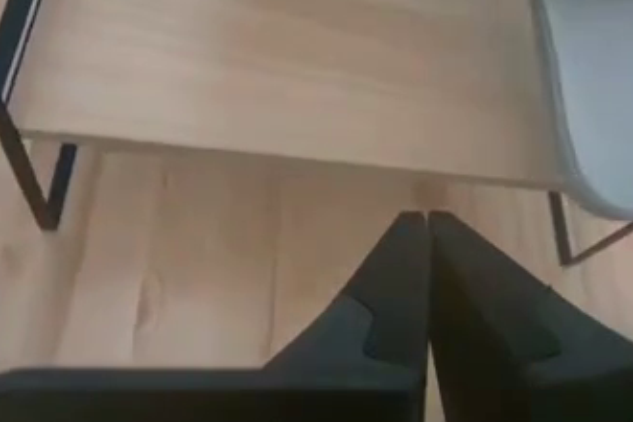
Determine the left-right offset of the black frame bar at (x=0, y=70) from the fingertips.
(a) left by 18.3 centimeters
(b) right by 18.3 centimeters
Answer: a
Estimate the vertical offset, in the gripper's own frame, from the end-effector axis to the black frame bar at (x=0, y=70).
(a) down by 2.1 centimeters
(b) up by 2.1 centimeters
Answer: a
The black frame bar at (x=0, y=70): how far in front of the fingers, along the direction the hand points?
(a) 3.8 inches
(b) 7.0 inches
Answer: b
